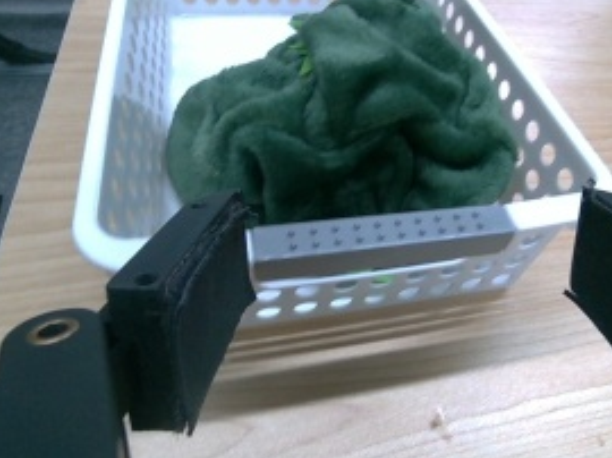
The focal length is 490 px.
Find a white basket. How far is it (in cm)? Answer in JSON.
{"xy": [202, 7], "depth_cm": 33.4}
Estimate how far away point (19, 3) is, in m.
1.33
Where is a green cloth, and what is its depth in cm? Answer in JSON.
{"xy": [347, 128], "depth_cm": 18.6}
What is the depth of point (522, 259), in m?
0.20
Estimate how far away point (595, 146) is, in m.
0.30
